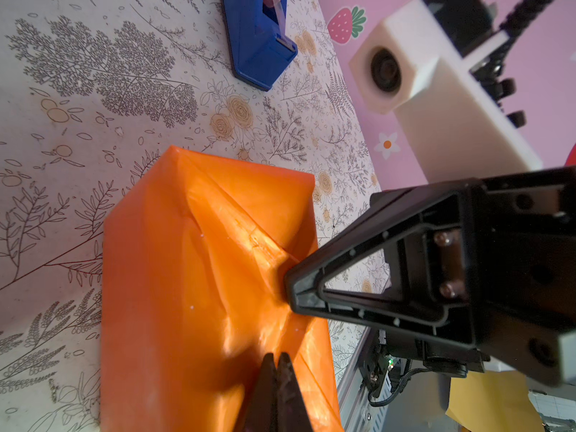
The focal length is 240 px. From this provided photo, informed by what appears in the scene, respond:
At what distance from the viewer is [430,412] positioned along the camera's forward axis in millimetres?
558

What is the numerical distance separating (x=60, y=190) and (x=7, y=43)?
9.4 cm

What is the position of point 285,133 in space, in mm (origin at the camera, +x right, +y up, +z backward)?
(-5, 114, -364)

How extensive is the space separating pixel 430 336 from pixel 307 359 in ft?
0.18

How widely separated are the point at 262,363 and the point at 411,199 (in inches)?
3.52

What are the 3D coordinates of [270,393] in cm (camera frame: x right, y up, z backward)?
(-0.5, -4.9, -6.9)

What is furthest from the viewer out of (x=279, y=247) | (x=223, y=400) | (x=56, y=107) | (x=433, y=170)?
(x=56, y=107)

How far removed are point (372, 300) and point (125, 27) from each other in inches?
11.30

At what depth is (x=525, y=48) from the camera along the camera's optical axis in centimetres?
46.5

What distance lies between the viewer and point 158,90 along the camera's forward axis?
0.23 metres

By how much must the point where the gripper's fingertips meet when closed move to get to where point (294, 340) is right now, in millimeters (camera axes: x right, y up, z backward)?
(8, 5, -11)

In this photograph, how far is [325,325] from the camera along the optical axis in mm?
118

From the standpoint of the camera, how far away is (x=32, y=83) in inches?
6.27

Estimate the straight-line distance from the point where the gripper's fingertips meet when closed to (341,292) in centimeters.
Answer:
4.3

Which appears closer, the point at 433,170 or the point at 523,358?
the point at 523,358

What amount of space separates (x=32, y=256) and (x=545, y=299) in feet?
0.83

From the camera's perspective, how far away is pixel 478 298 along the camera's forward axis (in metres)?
0.10

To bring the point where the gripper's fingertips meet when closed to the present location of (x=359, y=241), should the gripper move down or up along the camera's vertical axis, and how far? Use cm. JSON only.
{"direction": "up", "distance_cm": 4.4}

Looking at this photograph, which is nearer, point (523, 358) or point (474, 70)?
point (523, 358)

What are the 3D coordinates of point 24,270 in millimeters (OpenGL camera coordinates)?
(-158, -30, -137)

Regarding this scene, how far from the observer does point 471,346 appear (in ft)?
0.34

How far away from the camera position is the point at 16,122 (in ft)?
0.49

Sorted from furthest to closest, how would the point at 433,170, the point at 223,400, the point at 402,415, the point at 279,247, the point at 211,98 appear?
the point at 402,415
the point at 211,98
the point at 433,170
the point at 279,247
the point at 223,400

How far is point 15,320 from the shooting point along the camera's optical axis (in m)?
0.13

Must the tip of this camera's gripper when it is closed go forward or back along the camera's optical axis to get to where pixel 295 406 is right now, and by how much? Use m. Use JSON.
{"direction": "back", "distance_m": 0.027}

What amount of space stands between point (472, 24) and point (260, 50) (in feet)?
0.75
